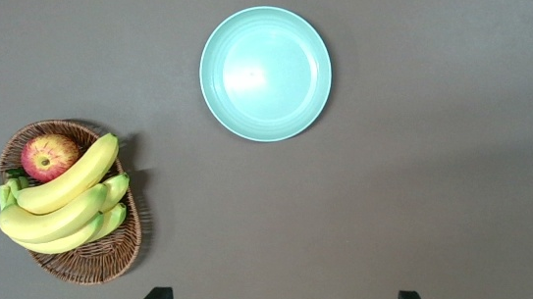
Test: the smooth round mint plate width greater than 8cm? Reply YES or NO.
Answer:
YES.
